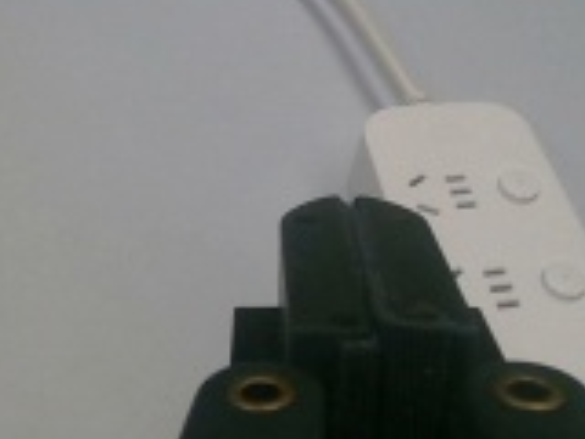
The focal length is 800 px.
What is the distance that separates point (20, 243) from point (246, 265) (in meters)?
0.083

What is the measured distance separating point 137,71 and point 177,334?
13.8 cm

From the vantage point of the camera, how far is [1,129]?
32.0 centimetres

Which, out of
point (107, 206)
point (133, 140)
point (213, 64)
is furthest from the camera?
point (213, 64)

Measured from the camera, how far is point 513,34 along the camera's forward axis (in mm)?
398

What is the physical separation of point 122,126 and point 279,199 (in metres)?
0.075

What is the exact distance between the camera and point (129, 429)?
244 mm

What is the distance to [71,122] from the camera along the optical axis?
0.328 meters

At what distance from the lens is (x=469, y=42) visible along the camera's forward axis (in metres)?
0.390

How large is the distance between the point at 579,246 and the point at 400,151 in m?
0.070

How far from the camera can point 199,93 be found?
1.140 ft

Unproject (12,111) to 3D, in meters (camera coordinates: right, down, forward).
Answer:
(-0.118, -0.045, 0.328)

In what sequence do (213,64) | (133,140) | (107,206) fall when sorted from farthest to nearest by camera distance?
1. (213,64)
2. (133,140)
3. (107,206)

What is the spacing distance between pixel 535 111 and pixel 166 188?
17.2 centimetres

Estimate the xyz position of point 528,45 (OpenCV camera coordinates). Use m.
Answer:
(0.115, -0.085, 0.394)

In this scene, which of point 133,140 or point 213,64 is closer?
point 133,140

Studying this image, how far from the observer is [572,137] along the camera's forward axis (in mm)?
353

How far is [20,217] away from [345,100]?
0.149 meters

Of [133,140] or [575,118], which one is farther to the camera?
[575,118]

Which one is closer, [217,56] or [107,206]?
[107,206]

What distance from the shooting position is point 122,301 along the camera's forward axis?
274 mm

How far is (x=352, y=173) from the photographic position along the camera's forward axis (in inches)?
12.25

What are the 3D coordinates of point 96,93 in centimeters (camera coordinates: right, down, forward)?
(-8.5, -5.5, 34.0)
